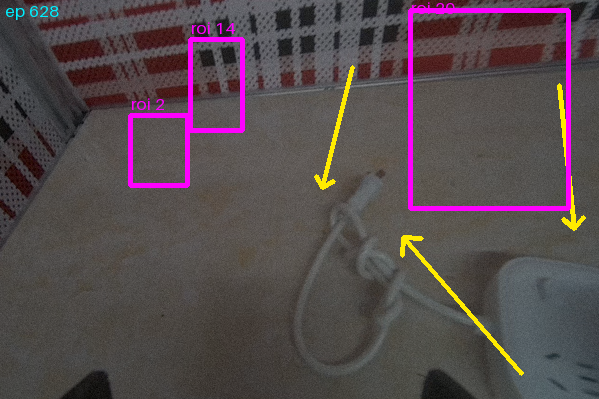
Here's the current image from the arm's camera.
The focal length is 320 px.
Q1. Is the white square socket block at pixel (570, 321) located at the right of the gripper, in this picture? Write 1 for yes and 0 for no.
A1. 1

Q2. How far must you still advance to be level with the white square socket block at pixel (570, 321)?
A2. 7.3 centimetres

